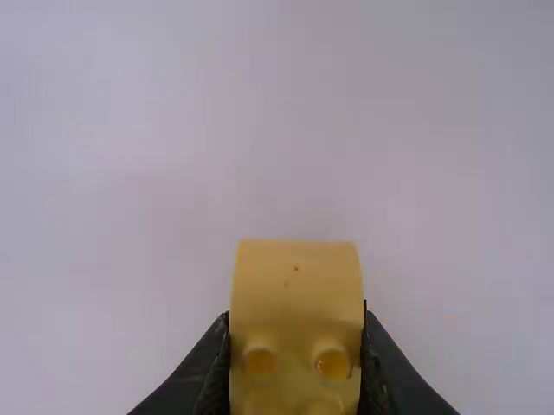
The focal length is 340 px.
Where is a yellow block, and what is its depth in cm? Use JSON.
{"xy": [297, 315], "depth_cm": 8.1}
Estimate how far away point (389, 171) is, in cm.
18.2
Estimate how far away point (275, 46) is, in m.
0.191
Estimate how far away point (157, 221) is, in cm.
19.5
